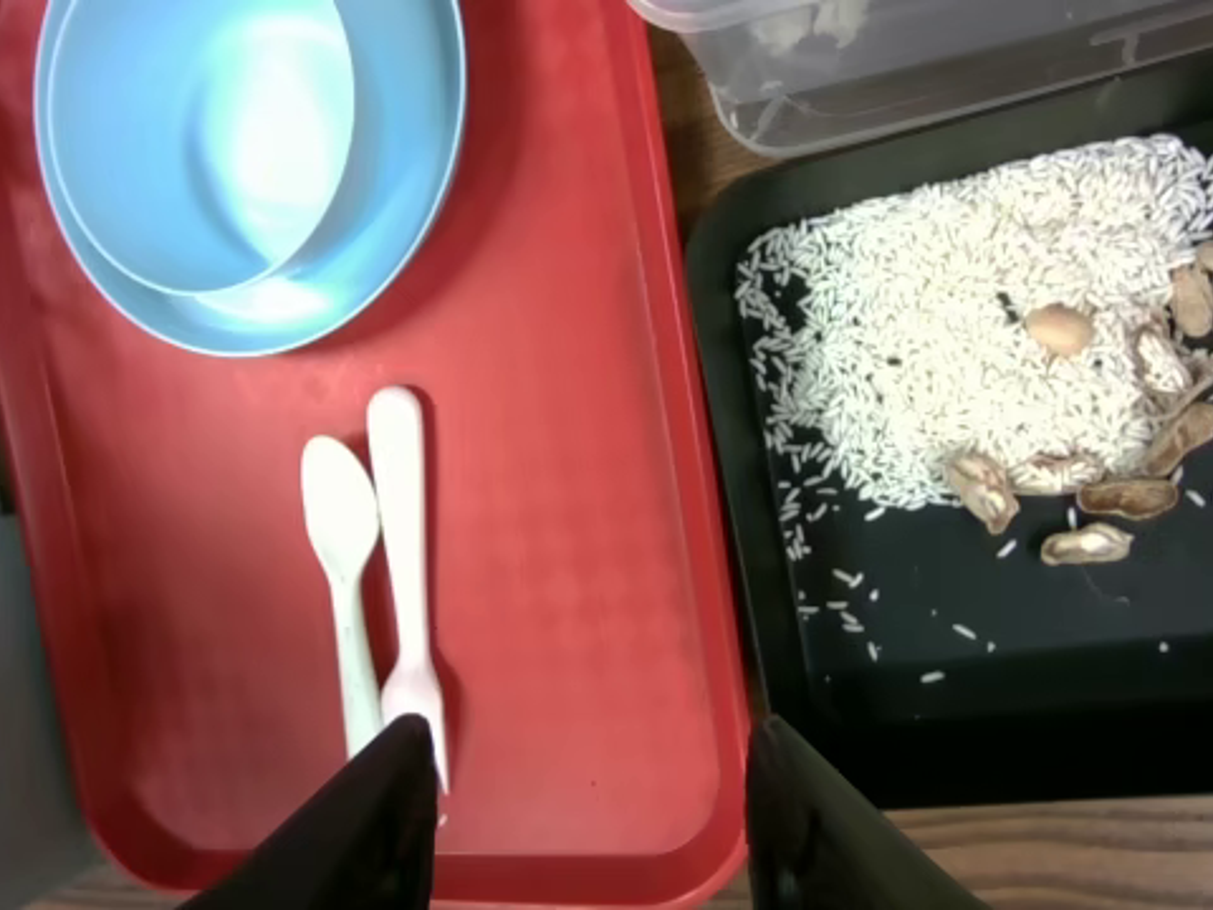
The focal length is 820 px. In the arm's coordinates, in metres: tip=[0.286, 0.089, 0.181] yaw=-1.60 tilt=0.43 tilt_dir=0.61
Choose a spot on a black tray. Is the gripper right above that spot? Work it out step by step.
Black tray: at (1178, 681)
Going straight down, the gripper lands at: (732, 519)
Error right in the picture ≈ 0.132 m
Error up in the picture ≈ -0.046 m
Picture right, in the arm's axes = (cos(yaw), sin(yaw)) = (cos(-1.60), sin(-1.60)) = (-0.029, -1.000)
Picture up, in the arm's axes = (-sin(yaw), cos(yaw)) = (1.000, -0.029)
Move = error right × picture right + error up × picture up = 0.132 × (-0.029, -1.000) + (-0.046) × (1.000, -0.029) = (-0.050, -0.131) m
Goal = tip + move = (0.286, 0.089) + (-0.050, -0.131) = (0.236, -0.042) m
Distance to move = √((-0.050)² + (-0.131)²) = 0.140 m
Lined up (within 0.02 m)? 0.140 ≥ 0.02, so no
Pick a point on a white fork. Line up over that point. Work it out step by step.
White fork: at (398, 428)
Going straight down, the gripper lands at: (732, 519)
Error right in the picture ≈ -0.125 m
Error up in the picture ≈ 0.024 m
Picture right, in the arm's axes = (cos(yaw), sin(yaw)) = (cos(-1.60), sin(-1.60)) = (-0.029, -1.000)
Picture up, in the arm's axes = (-sin(yaw), cos(yaw)) = (1.000, -0.029)
Move = error right × picture right + error up × picture up = -0.125 × (-0.029, -1.000) + 0.024 × (1.000, -0.029) = (0.028, 0.124) m
Goal = tip + move = (0.286, 0.089) + (0.028, 0.124) = (0.314, 0.213) m
Distance to move = √(0.028² + 0.124²) = 0.127 m
Lined up to begin with (within 0.02 m)? 0.127 ≥ 0.02, so no
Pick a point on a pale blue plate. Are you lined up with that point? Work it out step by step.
Pale blue plate: at (261, 319)
Going straight down, the gripper lands at: (732, 519)
Error right in the picture ≈ -0.182 m
Error up in the picture ≈ 0.066 m
Picture right, in the arm's axes = (cos(yaw), sin(yaw)) = (cos(-1.60), sin(-1.60)) = (-0.029, -1.000)
Picture up, in the arm's axes = (-sin(yaw), cos(yaw)) = (1.000, -0.029)
Move = error right × picture right + error up × picture up = -0.182 × (-0.029, -1.000) + 0.066 × (1.000, -0.029) = (0.071, 0.180) m
Goal = tip + move = (0.286, 0.089) + (0.071, 0.180) = (0.357, 0.269) m
Distance to move = √(0.071² + 0.180²) = 0.193 m
Lined up (within 0.02 m)? 0.193 ≥ 0.02, so no
